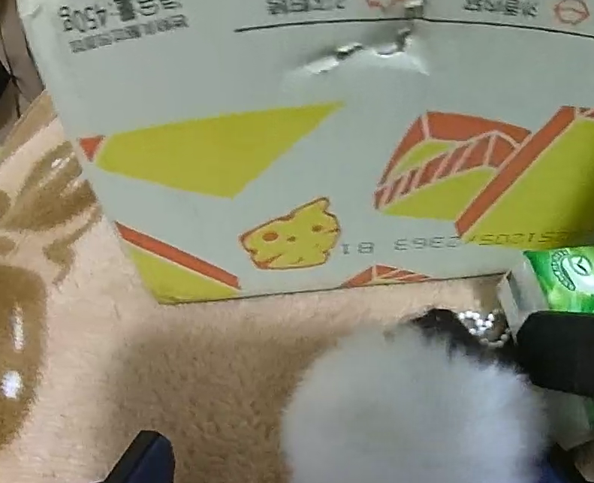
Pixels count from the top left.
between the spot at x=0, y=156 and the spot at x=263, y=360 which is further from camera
the spot at x=0, y=156
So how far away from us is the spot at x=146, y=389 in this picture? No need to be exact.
139 mm
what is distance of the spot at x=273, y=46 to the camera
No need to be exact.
85 mm
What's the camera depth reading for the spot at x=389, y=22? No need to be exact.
81 mm
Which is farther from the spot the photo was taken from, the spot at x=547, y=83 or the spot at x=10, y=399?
the spot at x=10, y=399
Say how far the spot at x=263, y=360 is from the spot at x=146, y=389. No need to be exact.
40 mm
